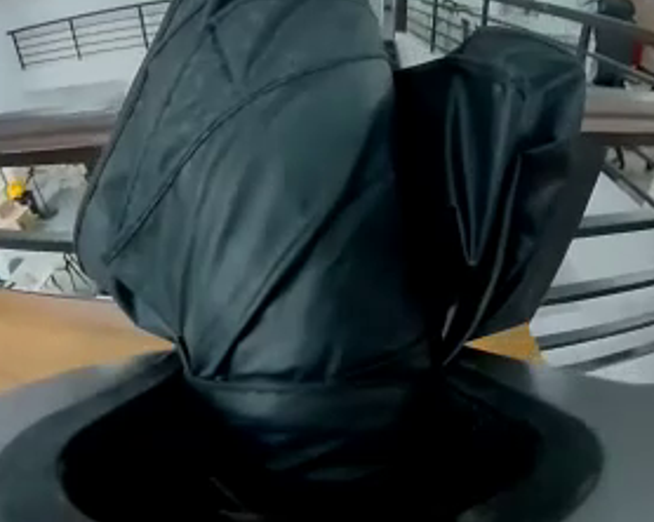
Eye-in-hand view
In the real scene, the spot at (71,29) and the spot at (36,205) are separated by 3.5 m, point to point.
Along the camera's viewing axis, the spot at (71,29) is 4.6 m out.
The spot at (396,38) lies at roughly 5.9 m from the camera.
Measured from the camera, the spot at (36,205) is 5.5 m away.
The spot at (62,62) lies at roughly 5.0 m from the camera.
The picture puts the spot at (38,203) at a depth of 5.5 m.
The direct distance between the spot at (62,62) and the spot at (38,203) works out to 2.8 m.
